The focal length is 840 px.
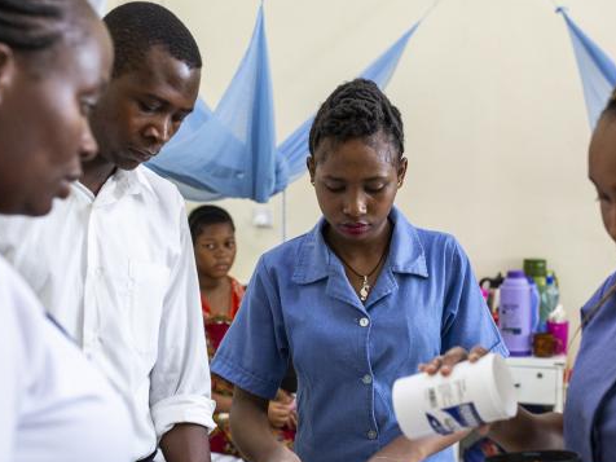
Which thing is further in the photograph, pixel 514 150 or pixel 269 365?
pixel 514 150

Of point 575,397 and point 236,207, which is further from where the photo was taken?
point 236,207

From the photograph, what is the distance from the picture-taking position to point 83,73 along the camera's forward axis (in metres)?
0.76

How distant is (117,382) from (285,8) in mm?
3413

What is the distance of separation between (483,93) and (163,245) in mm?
2998

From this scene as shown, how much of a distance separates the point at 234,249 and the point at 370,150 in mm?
2392

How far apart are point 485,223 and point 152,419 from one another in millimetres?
2979

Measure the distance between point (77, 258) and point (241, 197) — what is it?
94.1 inches

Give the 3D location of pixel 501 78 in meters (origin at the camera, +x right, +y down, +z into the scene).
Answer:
(0.96, -0.75, 4.15)

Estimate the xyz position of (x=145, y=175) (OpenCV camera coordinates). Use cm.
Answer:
(-30, -10, 154)

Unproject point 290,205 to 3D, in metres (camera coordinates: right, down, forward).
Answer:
(-0.09, -0.14, 4.46)

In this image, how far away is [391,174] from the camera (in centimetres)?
160

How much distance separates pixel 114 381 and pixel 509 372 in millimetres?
616

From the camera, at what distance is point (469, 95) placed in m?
4.20

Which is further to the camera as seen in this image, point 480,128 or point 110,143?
point 480,128

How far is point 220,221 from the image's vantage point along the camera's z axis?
3885 millimetres

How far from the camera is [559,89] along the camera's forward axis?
4082 mm

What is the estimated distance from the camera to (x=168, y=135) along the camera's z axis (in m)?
1.44

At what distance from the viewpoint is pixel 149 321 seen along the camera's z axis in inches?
55.7

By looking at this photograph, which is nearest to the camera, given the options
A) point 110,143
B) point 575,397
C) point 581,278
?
point 575,397

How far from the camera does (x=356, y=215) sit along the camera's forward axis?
5.13ft

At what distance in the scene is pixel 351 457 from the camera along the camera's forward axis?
151 cm

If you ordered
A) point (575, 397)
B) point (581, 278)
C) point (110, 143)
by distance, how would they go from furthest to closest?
point (581, 278) > point (110, 143) > point (575, 397)
